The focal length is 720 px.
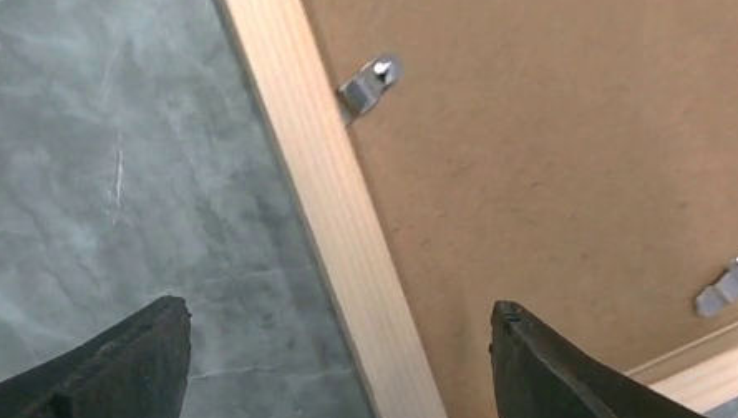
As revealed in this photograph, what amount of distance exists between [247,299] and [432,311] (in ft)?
0.149

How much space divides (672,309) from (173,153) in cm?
13.6

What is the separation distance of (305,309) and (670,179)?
10.0 cm

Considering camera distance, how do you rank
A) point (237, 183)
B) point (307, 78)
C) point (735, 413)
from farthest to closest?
point (735, 413) > point (237, 183) > point (307, 78)

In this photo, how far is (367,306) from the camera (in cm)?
16.3

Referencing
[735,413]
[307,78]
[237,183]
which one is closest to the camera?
[307,78]

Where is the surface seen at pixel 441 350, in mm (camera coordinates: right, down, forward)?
(18, 35, 179)

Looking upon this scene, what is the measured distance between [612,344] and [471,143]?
68 millimetres

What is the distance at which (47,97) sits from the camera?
160 mm

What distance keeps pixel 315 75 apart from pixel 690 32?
0.324 ft

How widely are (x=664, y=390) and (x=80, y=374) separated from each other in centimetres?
14.7

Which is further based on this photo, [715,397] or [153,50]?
[715,397]

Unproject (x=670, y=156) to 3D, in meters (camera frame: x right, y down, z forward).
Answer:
(0.078, -0.013, 0.186)

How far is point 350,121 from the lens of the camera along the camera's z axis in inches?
6.47

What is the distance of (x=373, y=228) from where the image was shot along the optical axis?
0.526 ft

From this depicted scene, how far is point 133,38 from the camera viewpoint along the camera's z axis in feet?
0.531

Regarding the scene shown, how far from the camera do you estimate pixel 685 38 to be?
183 mm

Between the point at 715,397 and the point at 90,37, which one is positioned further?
the point at 715,397

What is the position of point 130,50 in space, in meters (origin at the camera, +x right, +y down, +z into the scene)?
(-0.054, -0.036, 0.162)

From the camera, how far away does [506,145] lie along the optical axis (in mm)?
175

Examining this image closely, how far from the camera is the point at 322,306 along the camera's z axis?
0.182m

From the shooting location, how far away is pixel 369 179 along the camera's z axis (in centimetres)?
16.8

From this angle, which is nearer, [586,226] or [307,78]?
[307,78]
